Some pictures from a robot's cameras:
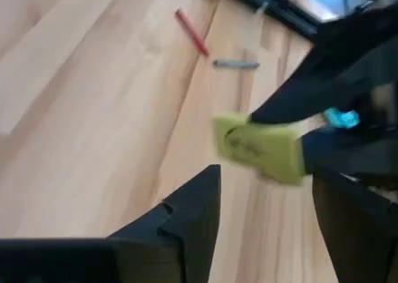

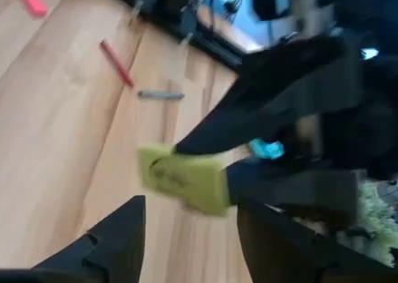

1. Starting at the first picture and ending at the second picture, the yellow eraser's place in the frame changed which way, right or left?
Left
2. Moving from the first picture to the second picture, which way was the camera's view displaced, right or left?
Right
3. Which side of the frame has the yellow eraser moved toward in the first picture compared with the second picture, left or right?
Right
